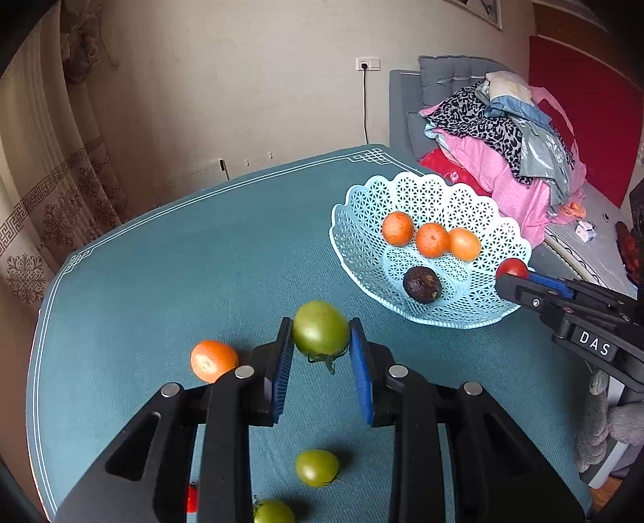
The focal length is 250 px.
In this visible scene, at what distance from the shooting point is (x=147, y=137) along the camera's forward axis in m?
0.913

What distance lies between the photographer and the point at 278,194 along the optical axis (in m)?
0.385

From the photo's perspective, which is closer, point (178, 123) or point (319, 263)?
point (319, 263)

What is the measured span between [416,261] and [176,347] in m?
0.268

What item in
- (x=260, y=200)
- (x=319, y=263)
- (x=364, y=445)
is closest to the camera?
(x=364, y=445)

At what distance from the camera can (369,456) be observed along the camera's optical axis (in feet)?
0.466

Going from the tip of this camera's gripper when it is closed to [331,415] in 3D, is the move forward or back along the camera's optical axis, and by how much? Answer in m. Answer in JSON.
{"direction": "forward", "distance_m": 0.037}

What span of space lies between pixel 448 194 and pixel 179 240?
1.249 feet

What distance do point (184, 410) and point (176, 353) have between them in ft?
0.584

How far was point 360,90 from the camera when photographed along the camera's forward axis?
1.241m

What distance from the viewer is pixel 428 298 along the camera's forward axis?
205 millimetres

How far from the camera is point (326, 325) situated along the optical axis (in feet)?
0.354

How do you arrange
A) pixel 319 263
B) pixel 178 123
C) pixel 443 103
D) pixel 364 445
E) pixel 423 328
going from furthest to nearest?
pixel 443 103, pixel 178 123, pixel 319 263, pixel 423 328, pixel 364 445

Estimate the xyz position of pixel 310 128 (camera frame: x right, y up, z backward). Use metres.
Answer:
(-0.048, 0.800, -1.299)

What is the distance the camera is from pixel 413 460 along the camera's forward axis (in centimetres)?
4.2

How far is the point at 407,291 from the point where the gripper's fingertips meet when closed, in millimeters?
116

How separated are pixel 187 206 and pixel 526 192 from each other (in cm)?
125.5

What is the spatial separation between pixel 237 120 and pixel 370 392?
1.373 meters

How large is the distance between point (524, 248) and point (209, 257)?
1.213ft

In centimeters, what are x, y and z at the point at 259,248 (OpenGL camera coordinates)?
(-7.3, 2.0, -30.0)

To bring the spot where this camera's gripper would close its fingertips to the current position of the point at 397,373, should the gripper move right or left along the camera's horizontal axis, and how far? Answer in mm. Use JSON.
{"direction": "right", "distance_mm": 27}

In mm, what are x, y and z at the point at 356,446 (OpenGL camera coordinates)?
(28, -137, -149)

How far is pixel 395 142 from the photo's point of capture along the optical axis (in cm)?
149.1

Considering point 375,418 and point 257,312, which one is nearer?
point 375,418

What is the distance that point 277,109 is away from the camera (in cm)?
114.6

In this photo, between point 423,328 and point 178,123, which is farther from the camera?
point 178,123

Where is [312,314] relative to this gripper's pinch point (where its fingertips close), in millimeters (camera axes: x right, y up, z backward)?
(-3, 12, 20)
